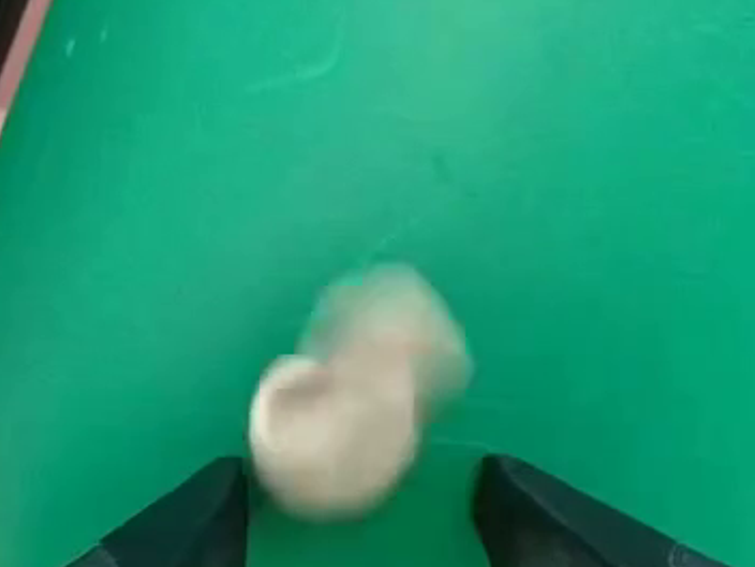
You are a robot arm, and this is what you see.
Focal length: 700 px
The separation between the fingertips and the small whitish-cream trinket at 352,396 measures 17 mm.
